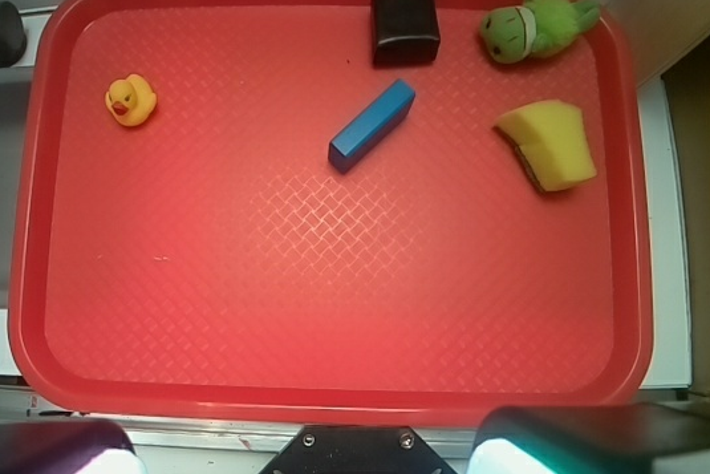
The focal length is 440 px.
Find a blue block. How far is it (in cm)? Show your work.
Position in the image: (370, 125)
Opposite edges: (330, 163), (412, 87)
Size in the image = sqrt((412 - 330)^2 + (163 - 87)^2) = 112 px
Physical size: about 6.7 cm
Distance from the camera = focal length * physical size / size in the image = 440 * 6.7 / 112 = 26.3 cm
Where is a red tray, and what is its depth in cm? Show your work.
Position in the image: (328, 397)
Opposite edges: (21, 185), (644, 206)
Size in the image = sqrt((644 - 21)^2 + (206 - 185)^2) = 623 px
Physical size: about 41.3 cm
Distance from the camera = focal length * physical size / size in the image = 440 * 41.3 / 623 = 29.2 cm
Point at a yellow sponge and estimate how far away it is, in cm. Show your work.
Position in the image: (548, 144)
Opposite edges: (534, 102), (556, 191)
Size in the image = sqrt((556 - 534)^2 + (191 - 102)^2) = 92 px
Physical size: about 5.6 cm
Distance from the camera = focal length * physical size / size in the image = 440 * 5.6 / 92 = 26.8 cm
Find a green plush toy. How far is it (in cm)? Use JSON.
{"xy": [535, 25], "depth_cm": 26.3}
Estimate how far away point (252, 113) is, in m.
0.297
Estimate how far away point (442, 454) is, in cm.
27.4
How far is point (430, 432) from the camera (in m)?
0.276
